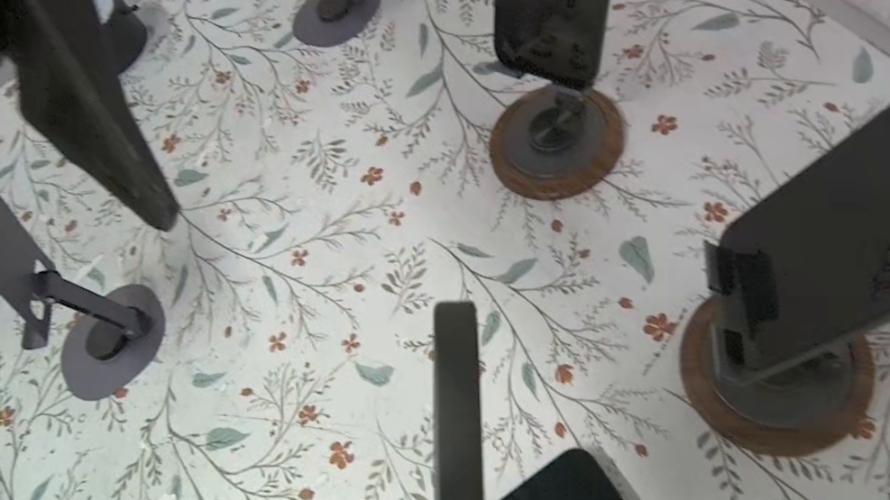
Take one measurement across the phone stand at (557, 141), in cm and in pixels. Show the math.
Physical size ≈ 9.2 cm
Opposite edges: (490, 141), (623, 141)
Size in the image = 623 − 490 = 133 px
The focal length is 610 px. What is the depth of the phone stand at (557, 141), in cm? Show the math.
Distance from the camera = focal length × physical size ÷ size in the image = 610 × 9.2 ÷ 133 = 42.2 cm
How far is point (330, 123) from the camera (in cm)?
49.2
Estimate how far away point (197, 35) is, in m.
0.593
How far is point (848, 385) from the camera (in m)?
0.304
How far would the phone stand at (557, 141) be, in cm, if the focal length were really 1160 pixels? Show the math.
Distance from the camera = focal length × physical size ÷ size in the image = 1160 × 9.2 ÷ 133 = 80.2 cm
